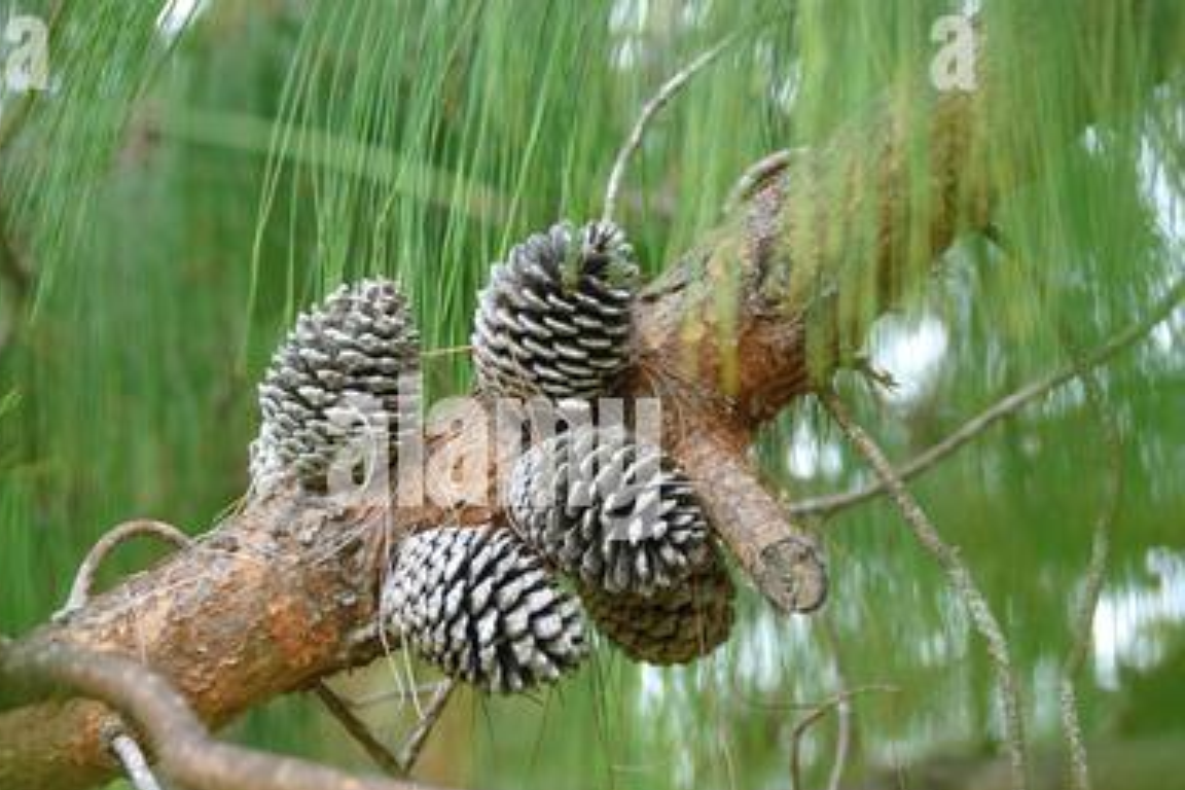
Input: Can you estimate how wide the pine cone at 482,609 actually is?
Output: 2.2in
Input: Find the depth of the cluster of pine cone at 553,489.
Output: 45.1in
Input: How long is the cluster of pine cone at 553,489?
Output: 7.2in
